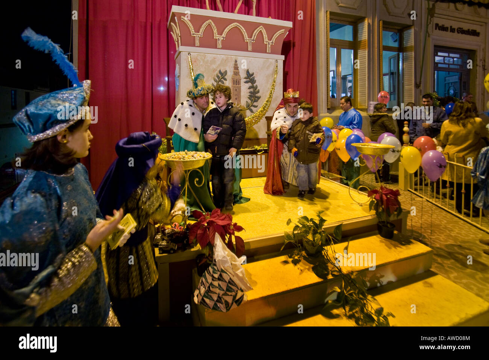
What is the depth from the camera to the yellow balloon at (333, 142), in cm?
496.5
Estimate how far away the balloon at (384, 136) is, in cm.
455.1
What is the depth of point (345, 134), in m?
4.83
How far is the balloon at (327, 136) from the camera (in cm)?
472.3
